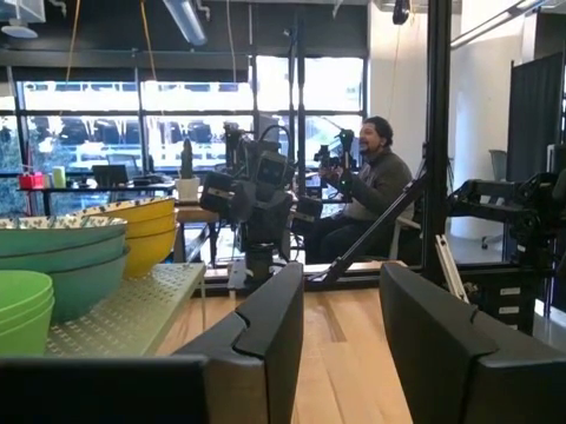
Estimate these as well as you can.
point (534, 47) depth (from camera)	3.34 m
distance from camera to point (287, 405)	0.08 m
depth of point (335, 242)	2.35 m
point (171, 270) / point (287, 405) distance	0.43 m
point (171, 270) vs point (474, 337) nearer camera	Point (474, 337)
